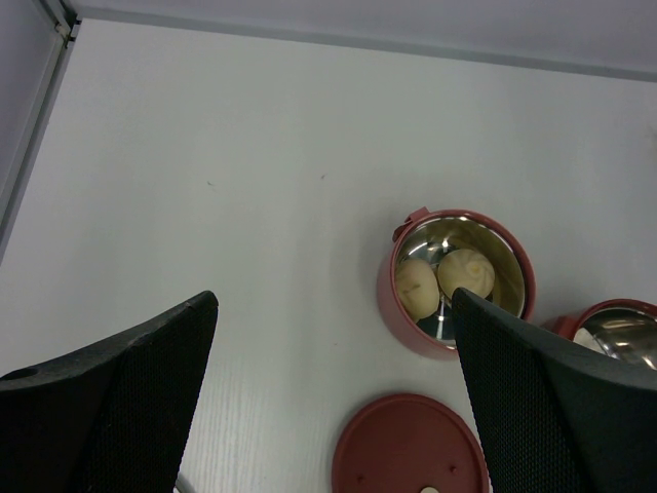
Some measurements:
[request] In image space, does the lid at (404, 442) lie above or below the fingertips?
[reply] below
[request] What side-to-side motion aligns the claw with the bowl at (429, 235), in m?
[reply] 0.101 right
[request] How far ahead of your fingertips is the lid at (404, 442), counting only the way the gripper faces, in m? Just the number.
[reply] 0.019
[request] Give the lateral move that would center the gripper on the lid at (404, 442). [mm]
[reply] 69 right
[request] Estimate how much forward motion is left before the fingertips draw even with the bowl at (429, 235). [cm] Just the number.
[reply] 19.4
